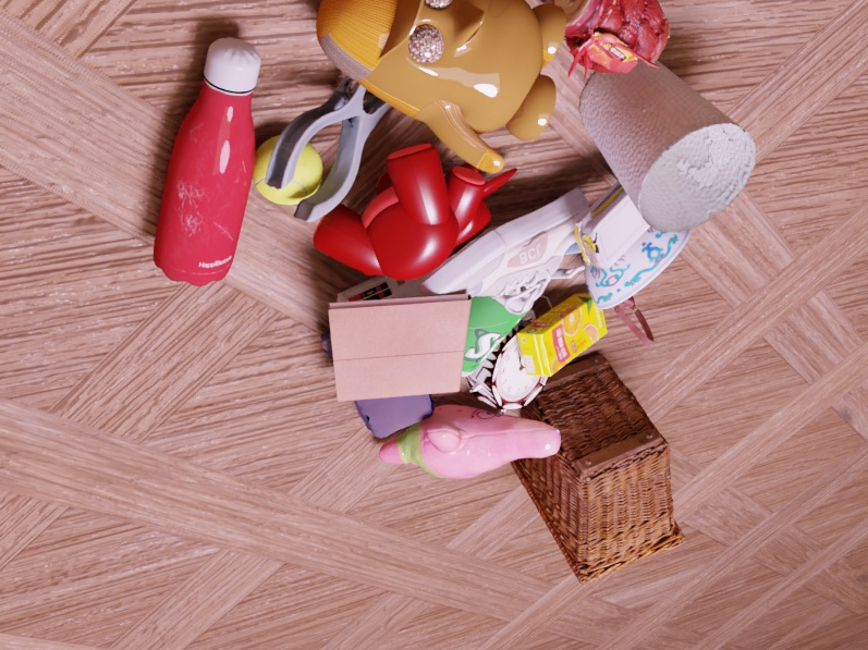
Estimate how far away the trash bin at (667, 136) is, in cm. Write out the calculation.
Edges: (595, 72), (698, 226)
True size parallel to the image plane ≈ 19.2 cm
Apparent size = √((698 - 595)² + (226 - 72)²) = 185 px
Focal length ≈ 1000 px
Distance = focal length × true size / apparent size = 1000 × 19.2 / 185 = 103.8 cm
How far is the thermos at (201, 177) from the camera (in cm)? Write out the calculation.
Edges: (241, 39), (185, 282)
True size parallel to the image plane ≈ 22.3 cm
Apparent size = √((241 - 185)² + (282 - 39)²) = 249 px
Distance = focal length × true size / apparent size = 1000 × 22.3 / 249 = 89.6 cm
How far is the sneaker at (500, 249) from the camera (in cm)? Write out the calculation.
Edges: (428, 291), (581, 190)
True size parallel to the image plane ≈ 19.8 cm
Apparent size = √((581 - 428)² + (291 - 190)²) = 183 px
Distance = focal length × true size / apparent size = 1000 × 19.8 / 183 = 108.2 cm
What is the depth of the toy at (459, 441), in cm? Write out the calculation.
Edges: (379, 455), (561, 440)
True size parallel to the image plane ≈ 23.5 cm
Apparent size = √((561 - 379)² + (455 - 440)²) = 183 px
Distance = focal length × true size / apparent size = 1000 × 23.5 / 183 = 128.4 cm
